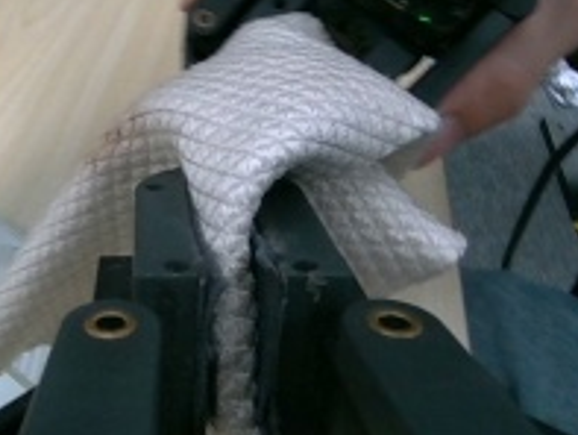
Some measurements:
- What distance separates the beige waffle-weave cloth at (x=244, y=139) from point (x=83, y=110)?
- 25.8 centimeters
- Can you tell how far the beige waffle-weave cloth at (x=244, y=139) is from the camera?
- 9.6 centimeters
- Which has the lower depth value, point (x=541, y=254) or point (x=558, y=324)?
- point (x=558, y=324)
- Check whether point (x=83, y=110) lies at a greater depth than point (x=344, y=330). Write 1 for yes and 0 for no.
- 1
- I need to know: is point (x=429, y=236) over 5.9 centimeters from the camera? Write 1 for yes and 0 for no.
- 1
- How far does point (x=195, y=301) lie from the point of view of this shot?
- 7.7 centimeters
